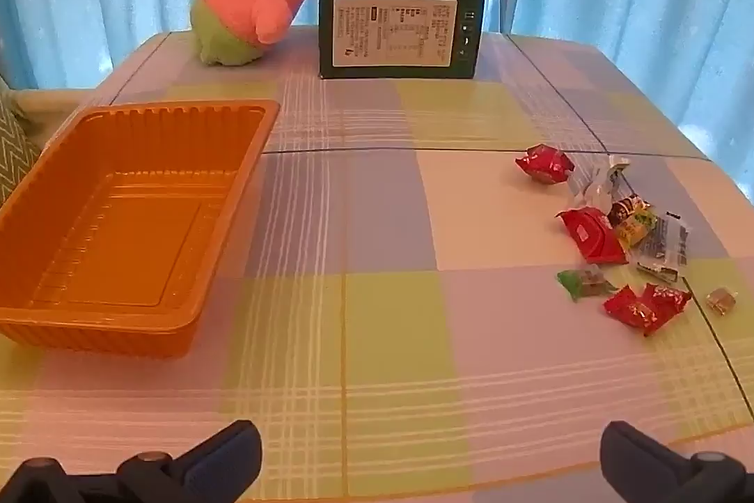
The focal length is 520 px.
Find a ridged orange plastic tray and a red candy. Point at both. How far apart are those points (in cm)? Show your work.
Ridged orange plastic tray: at (99, 253), depth ≈ 37.2 cm
Red candy: at (548, 166), depth ≈ 47.5 cm
Offset across the image ≈ 40.0 cm
Depth offset = 47.5 - 37.2 = 10.3 cm
Total distance = √(offset across the image² + depth offset²) = √(40.0² + 10.3²) = 41.3 cm
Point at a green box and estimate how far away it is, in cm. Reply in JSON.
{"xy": [404, 24], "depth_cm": 58.1}
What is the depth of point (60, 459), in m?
0.252
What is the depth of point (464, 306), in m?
0.379
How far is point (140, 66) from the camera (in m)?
0.628
